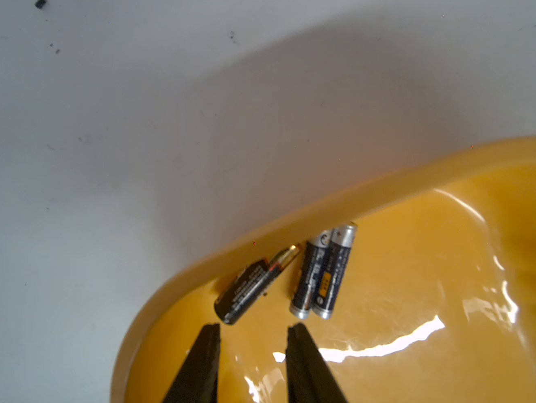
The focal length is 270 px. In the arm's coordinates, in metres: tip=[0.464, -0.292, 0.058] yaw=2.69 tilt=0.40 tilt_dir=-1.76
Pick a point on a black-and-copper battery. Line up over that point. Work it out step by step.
Black-and-copper battery: pixel (254, 280)
Going straight down, the gripper lands at: (262, 291)
Offset right in the image ≈ -0.004 m
Offset up in the image ≈ 0.004 m
Image right, in the arm's axes = (cos(yaw), sin(yaw)) = (cos(2.69), sin(2.69)) = (-0.900, 0.436)
Image up, in the arm's axes = (-sin(yaw), cos(yaw)) = (-0.436, -0.900)
Move = offset right × image right + offset up × image up = -0.004 × (-0.900, 0.436) + 0.004 × (-0.436, -0.900) = (0.002, -0.005) m
New position = tip + move = (0.464, -0.292) + (0.002, -0.005) = (0.466, -0.297) m
Length of the move = √(0.002² + (-0.005)²) = 0.005 m
Lined up to begin with (within 0.02 m)? 0.005 < 0.02, so yes
